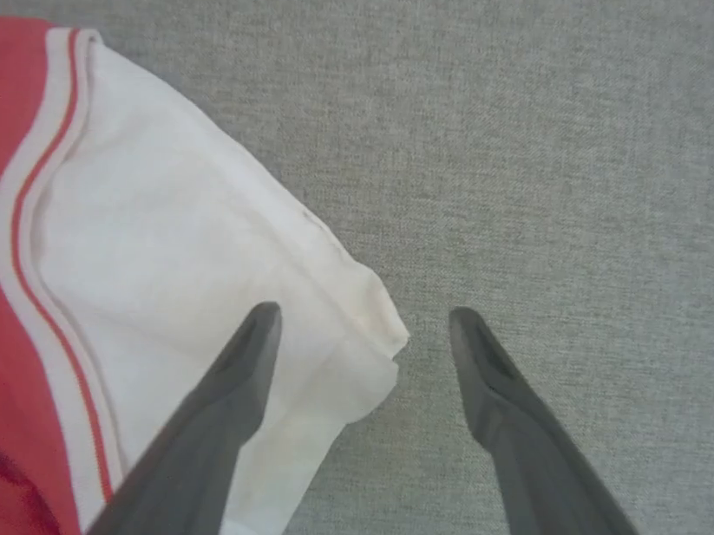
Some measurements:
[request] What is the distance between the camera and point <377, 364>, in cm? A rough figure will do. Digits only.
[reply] 13
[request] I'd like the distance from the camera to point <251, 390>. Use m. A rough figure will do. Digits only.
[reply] 0.08
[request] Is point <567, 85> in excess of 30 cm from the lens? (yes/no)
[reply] no
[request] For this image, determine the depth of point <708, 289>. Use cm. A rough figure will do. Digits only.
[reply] 14
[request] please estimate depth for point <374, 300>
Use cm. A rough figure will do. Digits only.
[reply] 13
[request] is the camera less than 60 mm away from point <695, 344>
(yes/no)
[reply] no
